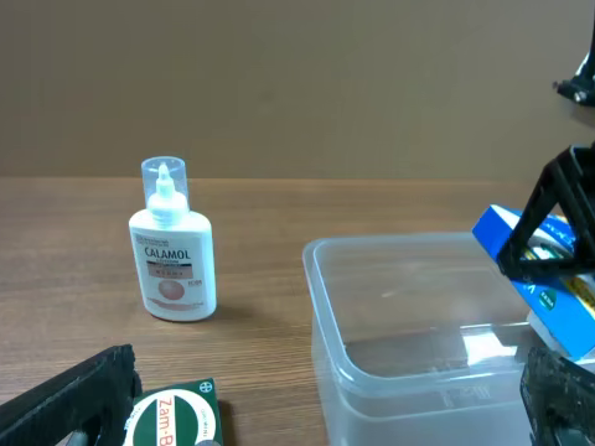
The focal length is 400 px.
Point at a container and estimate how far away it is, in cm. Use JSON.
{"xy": [425, 338], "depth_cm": 35.1}
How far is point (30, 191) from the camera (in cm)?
52.3
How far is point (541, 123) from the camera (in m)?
0.662
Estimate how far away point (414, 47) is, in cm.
56.5
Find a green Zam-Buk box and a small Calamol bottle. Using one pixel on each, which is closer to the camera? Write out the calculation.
Green Zam-Buk box: at (175, 416), depth ~ 23.7 cm
Small Calamol bottle: at (170, 229), depth ~ 29.4 cm
Depths: 23.7 < 29.4
Closer to the camera: green Zam-Buk box
